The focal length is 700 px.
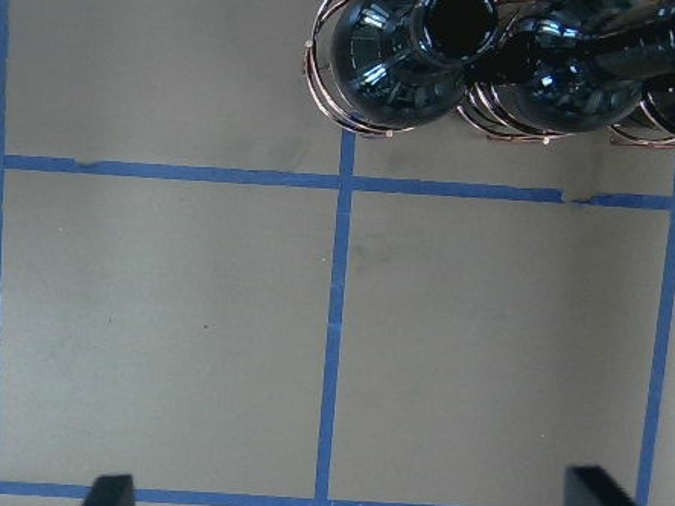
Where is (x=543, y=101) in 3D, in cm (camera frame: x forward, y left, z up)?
(33.7, -9.8, 7.2)

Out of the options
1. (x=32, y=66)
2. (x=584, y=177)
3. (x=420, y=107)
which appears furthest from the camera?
(x=584, y=177)

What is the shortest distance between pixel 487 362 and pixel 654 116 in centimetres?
21.4

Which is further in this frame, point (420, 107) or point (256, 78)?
point (256, 78)

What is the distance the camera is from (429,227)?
0.506 meters

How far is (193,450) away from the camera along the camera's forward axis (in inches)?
20.40

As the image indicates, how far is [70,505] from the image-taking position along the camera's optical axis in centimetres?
51.8

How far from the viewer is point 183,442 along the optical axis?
0.517 metres

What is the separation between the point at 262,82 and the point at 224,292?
0.151 metres

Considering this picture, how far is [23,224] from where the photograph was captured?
48.5cm

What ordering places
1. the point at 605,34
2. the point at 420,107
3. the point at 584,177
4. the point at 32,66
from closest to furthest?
the point at 605,34
the point at 420,107
the point at 32,66
the point at 584,177

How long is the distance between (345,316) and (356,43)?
0.789 ft

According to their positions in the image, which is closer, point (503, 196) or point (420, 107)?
point (420, 107)

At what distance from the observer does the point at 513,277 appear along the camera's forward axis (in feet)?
1.691

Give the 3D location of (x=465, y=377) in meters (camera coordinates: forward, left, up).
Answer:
(0.524, -0.093, -0.091)

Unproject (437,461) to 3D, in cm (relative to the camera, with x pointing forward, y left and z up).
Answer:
(53.2, -7.3, -15.4)

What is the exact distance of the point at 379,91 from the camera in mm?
321

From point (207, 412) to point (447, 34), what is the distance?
362 millimetres

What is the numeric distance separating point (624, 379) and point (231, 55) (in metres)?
0.368

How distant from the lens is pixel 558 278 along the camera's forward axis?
518 millimetres

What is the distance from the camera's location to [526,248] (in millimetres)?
513

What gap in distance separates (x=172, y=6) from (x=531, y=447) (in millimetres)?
409
